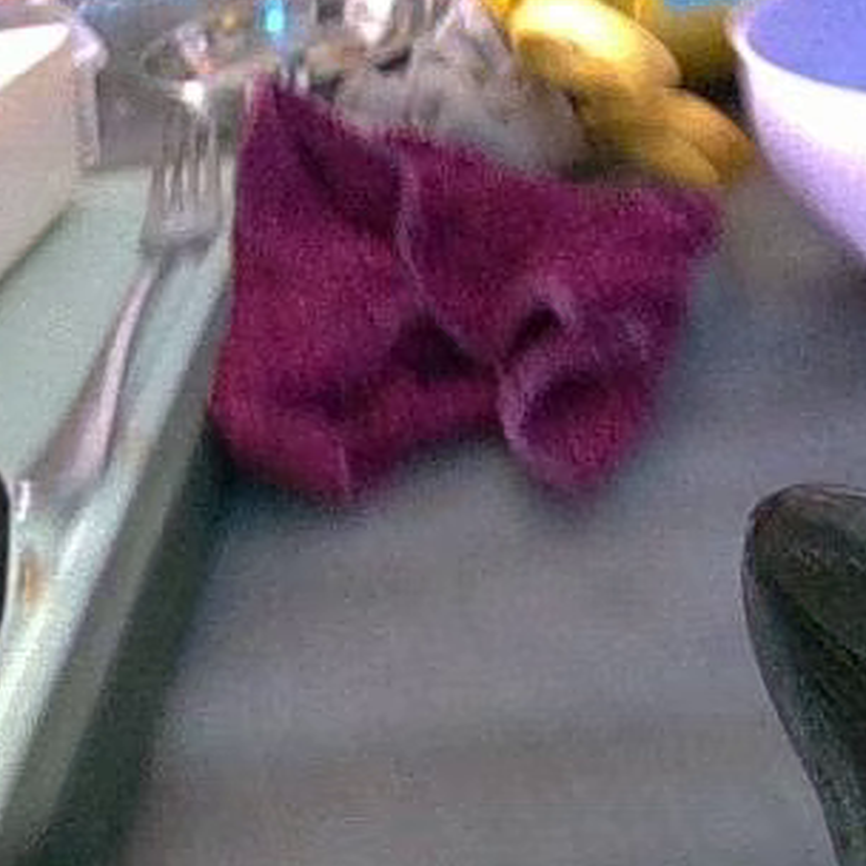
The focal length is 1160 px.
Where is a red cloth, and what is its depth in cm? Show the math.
Location: (445, 297)
Opposite edges: (233, 277), (656, 384)
Span in pixels = sqrt((656 - 233)**2 + (384 - 277)**2) = 436 px
True span ~ 10.4 cm
Distance from the camera = focal length * true span / span in pixels = 1160 * 10.4 / 436 = 27.7 cm
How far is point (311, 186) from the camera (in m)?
0.287
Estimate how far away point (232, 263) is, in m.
0.292
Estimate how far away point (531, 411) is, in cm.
24.3
